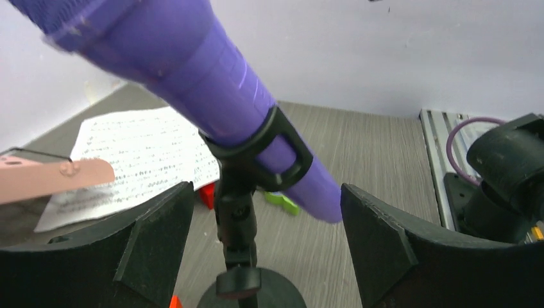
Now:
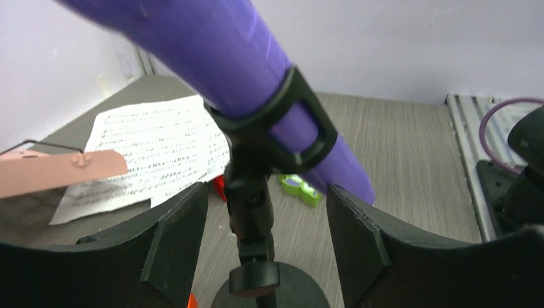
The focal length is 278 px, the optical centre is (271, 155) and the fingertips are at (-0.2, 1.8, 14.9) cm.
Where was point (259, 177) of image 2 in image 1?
[245, 193]
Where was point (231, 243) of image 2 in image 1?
[217, 250]
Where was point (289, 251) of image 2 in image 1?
[270, 258]
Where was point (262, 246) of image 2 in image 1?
[246, 253]
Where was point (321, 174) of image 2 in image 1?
[299, 190]
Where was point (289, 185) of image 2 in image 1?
[272, 195]
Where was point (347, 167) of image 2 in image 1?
[323, 185]
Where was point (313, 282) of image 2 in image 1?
[292, 286]
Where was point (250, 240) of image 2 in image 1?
[235, 248]
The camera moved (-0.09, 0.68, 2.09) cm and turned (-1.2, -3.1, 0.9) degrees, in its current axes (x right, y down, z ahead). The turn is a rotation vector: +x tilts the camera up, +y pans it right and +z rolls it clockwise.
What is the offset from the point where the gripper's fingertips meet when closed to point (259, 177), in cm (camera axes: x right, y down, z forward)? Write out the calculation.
Match in image 1: (245, 193)
Lens distortion: small
Corrected for the turn = (245, 193) rotated by (1.2, 3.1, -0.9) degrees = (261, 187)
Shift in y = 187 - 177 = 10 px
Pixels from centre = 187 - 155 = 32 px
Depth = (focal length * move down - pixels from centre * move ahead) / shift = (278 * 0.68 - 32 * 2.09) / 10 = (189.04 - 66.88) / 10 = 122.16 / 10 = 12.2 cm
Right of the camera = (x - centre x) * depth / focal length = (259 - 271) * 12.2 / 278 = -0.5 cm
Down from the camera = (y - centre y) * depth / focal length = (177 - 155) * 12.2 / 278 = 1.0 cm
Offset = (right, down, depth) - fingertips = (-0.5, 1.0, 12.2) - (-0.2, 1.8, 14.9) = (-0.3, -0.8, -2.7) cm
Between the fingers? no
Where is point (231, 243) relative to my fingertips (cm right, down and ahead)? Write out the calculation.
Match in image 1: (217, 250)
Lens distortion: small
Corrected for the turn = (217, 250) rotated by (1.2, 3.1, -0.9) degrees = (234, 243)
Shift in x = 234 - 231 = 3 px, too small to triangulate
Estimated depth ~ 31.9 cm
Right of the camera = (x - centre x) * depth / focal length = (231 - 271) * 31.9 / 278 = -4.6 cm
Down from the camera = (y - centre y) * depth / focal length = (243 - 155) * 31.9 / 278 = 10.1 cm
Offset = (right, down, depth) - fingertips = (-4.6, 10.1, 31.9) - (-0.2, 1.8, 14.9) = (-4.4, 8.3, 17.0) cm
Between the fingers? no
